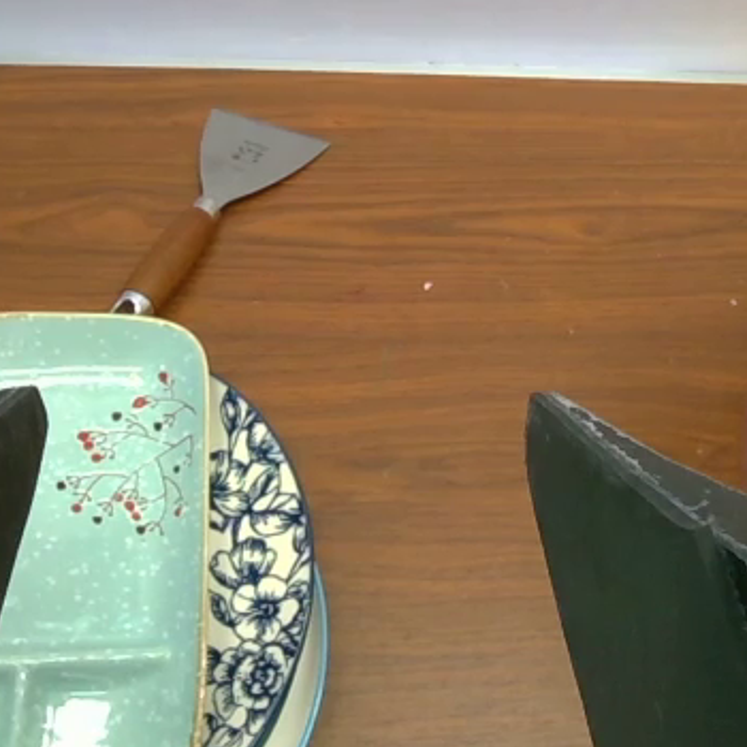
<question>Suppose the wooden handle seen at (x=173, y=255) gets flicked horizontally so it leaves the picture as soon as possible. Does it go right or left?
A: right B: left</question>
<answer>B</answer>
<question>Fill the blank with left or right so the sentence is correct for the camera view: 'The gripper is not to the ___ of the wooden handle seen at (x=173, y=255).'
A: right B: left</question>
<answer>B</answer>
<question>Does the right side of the frame lie nearer to the blue floral plate seen at (x=257, y=560) than the left side does?
A: yes B: no</question>
<answer>B</answer>
